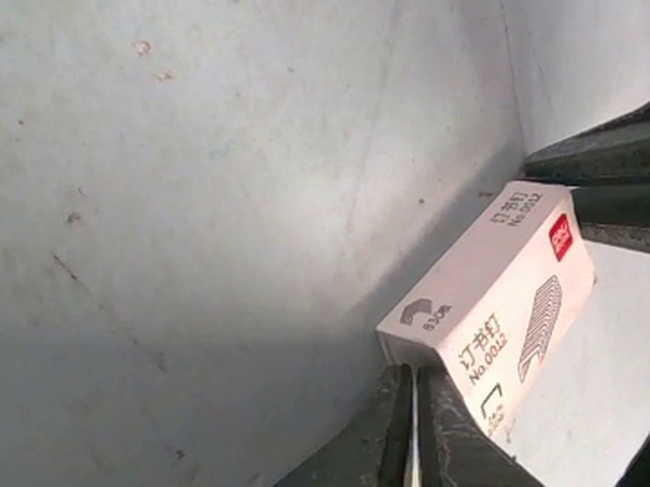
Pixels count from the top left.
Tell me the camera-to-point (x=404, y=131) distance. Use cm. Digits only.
15.2
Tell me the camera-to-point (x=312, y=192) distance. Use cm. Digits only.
13.4
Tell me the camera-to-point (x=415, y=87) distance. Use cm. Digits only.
15.4
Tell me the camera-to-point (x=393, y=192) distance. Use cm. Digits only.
15.0
